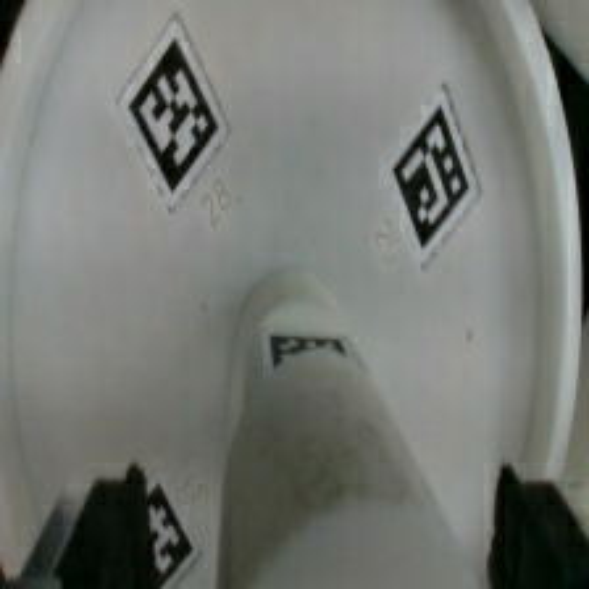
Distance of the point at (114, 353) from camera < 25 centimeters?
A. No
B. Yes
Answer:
B. Yes
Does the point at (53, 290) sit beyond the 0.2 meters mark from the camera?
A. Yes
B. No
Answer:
B. No
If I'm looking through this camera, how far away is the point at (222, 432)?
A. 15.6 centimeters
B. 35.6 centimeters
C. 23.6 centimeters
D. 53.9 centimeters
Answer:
A. 15.6 centimeters
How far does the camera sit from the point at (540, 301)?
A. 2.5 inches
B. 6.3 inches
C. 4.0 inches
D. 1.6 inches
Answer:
B. 6.3 inches
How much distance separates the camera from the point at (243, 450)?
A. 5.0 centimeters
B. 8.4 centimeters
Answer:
B. 8.4 centimeters
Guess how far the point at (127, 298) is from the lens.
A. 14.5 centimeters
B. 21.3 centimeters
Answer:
A. 14.5 centimeters
